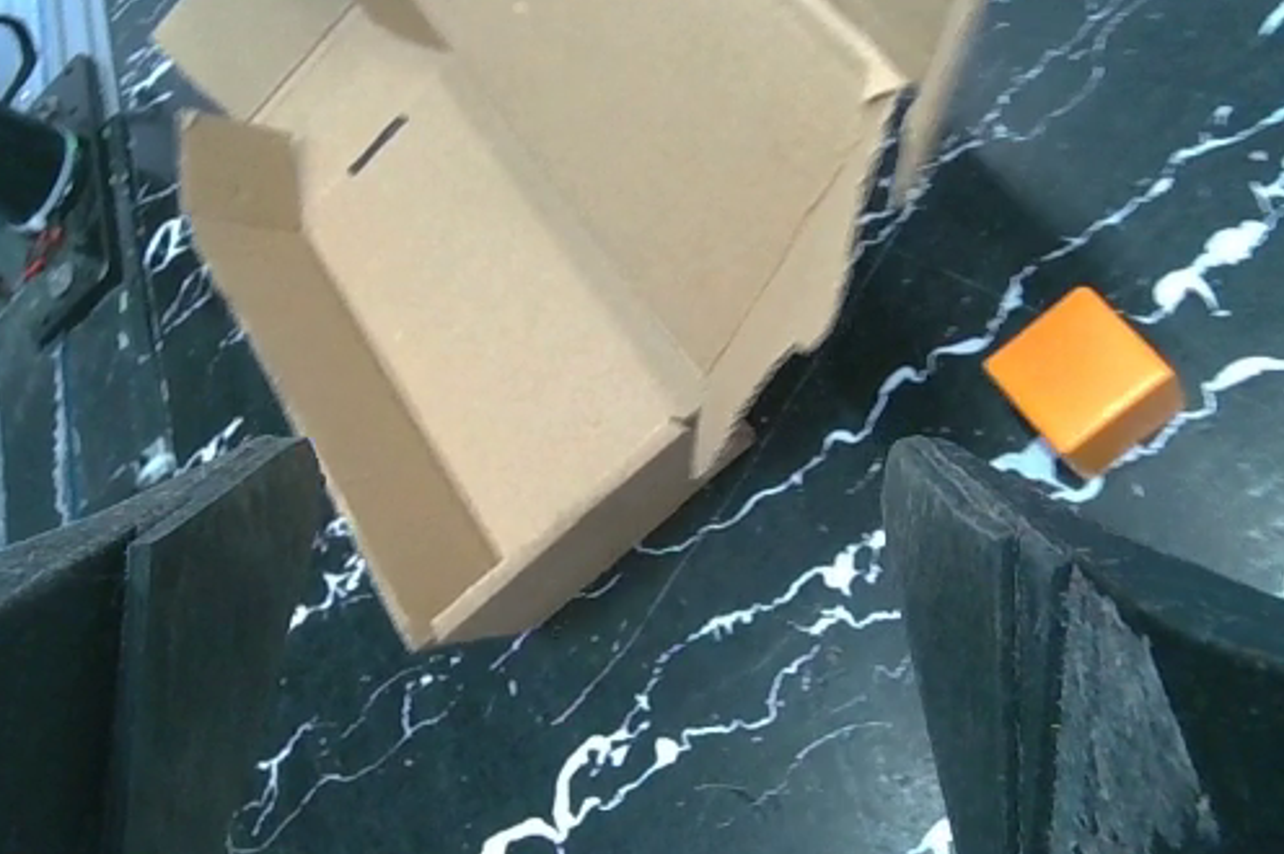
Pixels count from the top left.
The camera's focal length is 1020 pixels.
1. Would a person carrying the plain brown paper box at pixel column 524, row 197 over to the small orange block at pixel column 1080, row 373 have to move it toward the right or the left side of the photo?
right
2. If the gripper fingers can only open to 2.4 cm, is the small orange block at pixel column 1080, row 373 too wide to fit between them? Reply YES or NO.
YES
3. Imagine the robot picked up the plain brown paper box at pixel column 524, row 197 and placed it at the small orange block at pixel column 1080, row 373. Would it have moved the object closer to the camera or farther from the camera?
closer
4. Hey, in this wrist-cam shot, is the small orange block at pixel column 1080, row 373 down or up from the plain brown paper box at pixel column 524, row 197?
down
